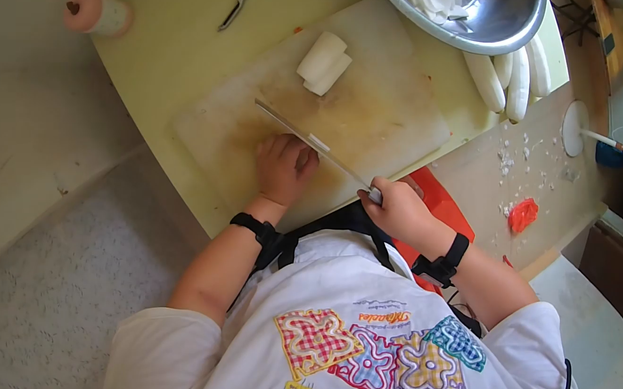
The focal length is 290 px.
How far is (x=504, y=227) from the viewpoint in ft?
5.59

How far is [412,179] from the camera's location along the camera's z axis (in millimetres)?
1041

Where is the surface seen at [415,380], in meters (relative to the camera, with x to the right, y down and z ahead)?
(0.091, 0.156, 0.195)

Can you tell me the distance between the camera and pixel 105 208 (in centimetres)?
65.6

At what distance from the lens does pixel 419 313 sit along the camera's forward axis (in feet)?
0.89

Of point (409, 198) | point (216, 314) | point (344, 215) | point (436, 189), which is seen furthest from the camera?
point (436, 189)

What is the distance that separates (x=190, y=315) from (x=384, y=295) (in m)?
0.23

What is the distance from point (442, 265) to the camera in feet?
1.23

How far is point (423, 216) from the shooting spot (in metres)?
0.40

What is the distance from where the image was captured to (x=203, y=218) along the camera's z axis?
21.64 inches

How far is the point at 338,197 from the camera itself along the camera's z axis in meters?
0.56

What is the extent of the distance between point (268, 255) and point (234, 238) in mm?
91

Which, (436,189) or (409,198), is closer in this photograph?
(409,198)

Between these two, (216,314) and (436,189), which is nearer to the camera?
(216,314)

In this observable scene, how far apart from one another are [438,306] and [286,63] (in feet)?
1.37

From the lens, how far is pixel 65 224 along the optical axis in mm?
484

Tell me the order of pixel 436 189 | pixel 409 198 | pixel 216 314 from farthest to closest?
pixel 436 189
pixel 409 198
pixel 216 314

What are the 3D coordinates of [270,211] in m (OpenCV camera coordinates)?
(-0.065, 0.027, 0.453)

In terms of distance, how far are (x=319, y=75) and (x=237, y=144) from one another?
0.18 meters

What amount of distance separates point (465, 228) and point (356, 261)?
78.5 cm

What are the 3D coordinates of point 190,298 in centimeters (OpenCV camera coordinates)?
(-15.3, 13.6, 33.0)

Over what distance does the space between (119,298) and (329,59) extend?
2.305 ft

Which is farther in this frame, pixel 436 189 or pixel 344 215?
pixel 436 189
